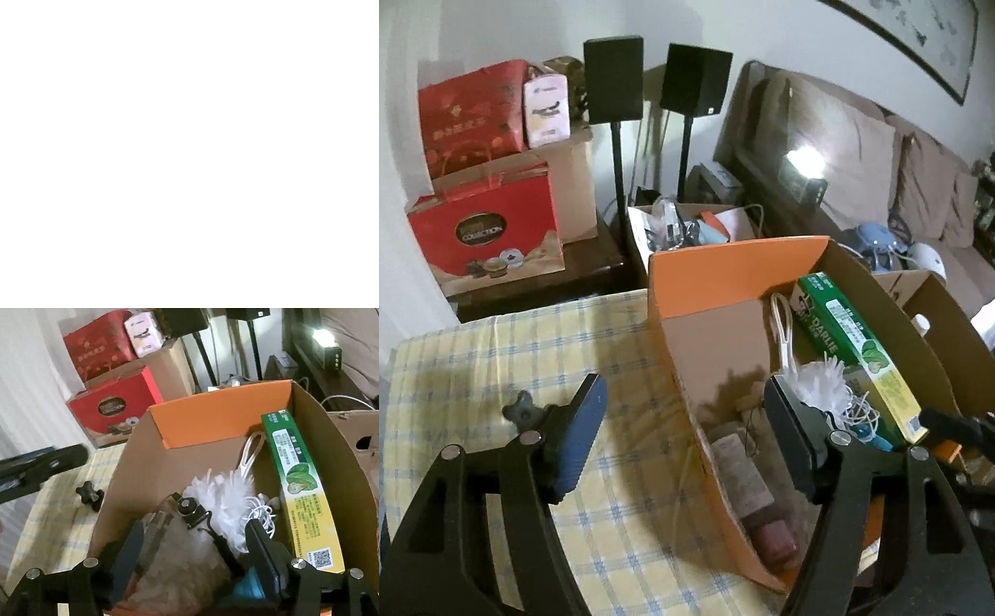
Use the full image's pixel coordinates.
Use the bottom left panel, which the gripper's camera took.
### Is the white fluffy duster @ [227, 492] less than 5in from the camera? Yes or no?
no

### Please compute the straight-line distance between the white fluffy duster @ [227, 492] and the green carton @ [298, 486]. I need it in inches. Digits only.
2.9

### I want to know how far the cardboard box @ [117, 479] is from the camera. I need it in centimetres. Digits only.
24.1

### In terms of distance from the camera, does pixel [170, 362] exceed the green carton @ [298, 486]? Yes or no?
yes

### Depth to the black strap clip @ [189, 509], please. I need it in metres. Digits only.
0.206

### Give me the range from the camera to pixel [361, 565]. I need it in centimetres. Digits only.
12.1

